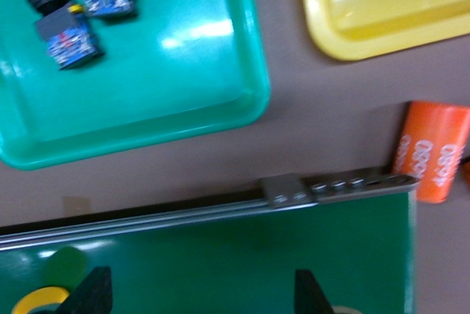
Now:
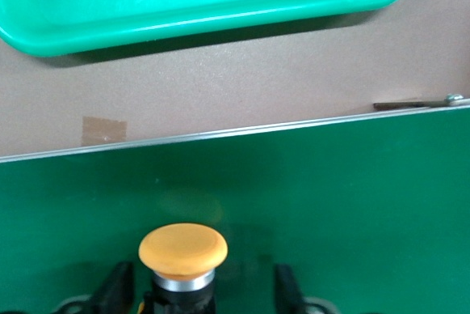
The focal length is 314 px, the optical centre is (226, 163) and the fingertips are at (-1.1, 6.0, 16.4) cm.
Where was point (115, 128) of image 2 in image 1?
[83, 202]
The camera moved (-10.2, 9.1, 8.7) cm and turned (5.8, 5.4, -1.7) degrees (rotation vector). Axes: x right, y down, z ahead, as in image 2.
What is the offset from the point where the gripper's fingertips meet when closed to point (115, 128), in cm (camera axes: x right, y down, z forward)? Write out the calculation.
Match in image 1: (83, 202)
Lens distortion: small
Without the rotation = (83, 202) rotated by (-5.8, -5.4, 1.7) degrees = (41, 233)
Disparity in y = 233 − 128 = 105 px
Pixels from centre = 233 − 163 = 70 px
Depth = (focal length × move down − pixels from centre × move ahead) ÷ disparity = (314 × 9.1 − 70 × 8.7) ÷ 105 = (2857.4 − 609) ÷ 105 = 2248.4 ÷ 105 = 21.4 cm
Right of the camera = (x − centre x) × depth ÷ focal length = (115 − 226) × 21.4 ÷ 314 = -7.6 cm
Down from the camera = (y − centre y) × depth ÷ focal length = (128 − 163) × 21.4 ÷ 314 = -2.4 cm
Offset = (right, down, depth) − fingertips = (-7.6, -2.4, 21.4) − (-1.1, 6.0, 16.4) = (-6.5, -8.4, 5.0) cm
If I closed now, would that point be between the fingertips? no
